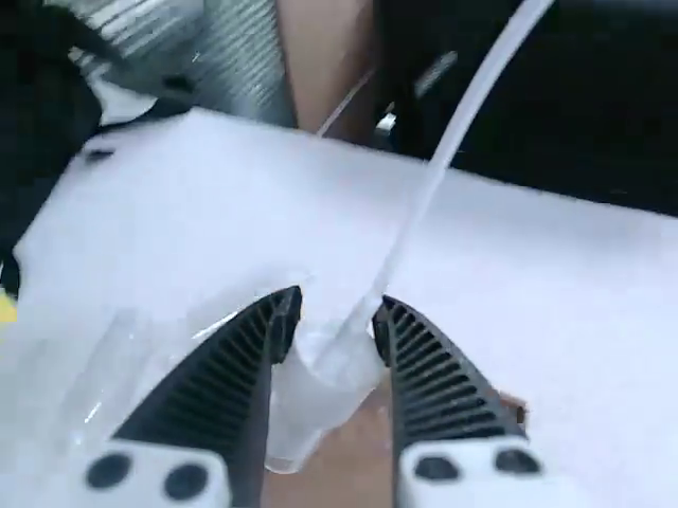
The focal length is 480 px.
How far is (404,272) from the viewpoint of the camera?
0.457 metres

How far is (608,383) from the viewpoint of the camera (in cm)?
35.8

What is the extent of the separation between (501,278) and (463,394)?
1.198 ft

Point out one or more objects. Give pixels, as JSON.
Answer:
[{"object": "thin white tube", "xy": [456, 137]}]

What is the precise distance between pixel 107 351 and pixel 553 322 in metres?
0.387

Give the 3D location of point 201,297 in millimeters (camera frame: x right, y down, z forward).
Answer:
(-127, 49, 466)

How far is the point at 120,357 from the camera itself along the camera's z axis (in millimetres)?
427

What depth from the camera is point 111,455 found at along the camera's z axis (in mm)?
76

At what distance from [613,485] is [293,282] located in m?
0.295

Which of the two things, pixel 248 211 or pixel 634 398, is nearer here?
pixel 634 398

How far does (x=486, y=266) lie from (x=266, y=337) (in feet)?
1.218

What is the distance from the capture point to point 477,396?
95 millimetres

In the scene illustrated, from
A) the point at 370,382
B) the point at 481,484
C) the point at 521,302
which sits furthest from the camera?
the point at 521,302

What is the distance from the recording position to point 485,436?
8.5 centimetres

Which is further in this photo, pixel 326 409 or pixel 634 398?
pixel 634 398

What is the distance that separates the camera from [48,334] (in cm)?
45.6

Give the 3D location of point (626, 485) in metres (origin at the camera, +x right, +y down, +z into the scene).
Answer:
(0.188, 0.153, 0.308)

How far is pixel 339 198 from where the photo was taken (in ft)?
1.803
